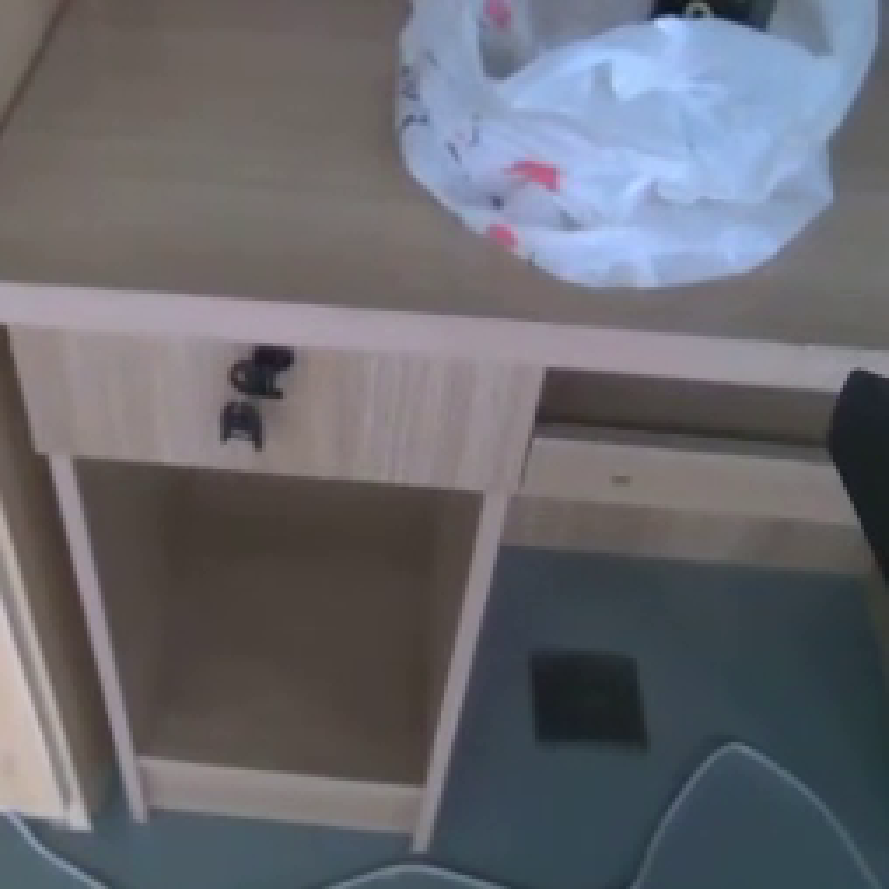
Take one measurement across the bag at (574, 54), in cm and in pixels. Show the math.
Physical size ~ 22.6 cm
Opposite edges: (397, 54), (873, 54)
Apparent size = 873 - 397 = 476 px
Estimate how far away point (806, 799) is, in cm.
103.0
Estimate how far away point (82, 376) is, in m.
0.59
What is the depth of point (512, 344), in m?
0.53
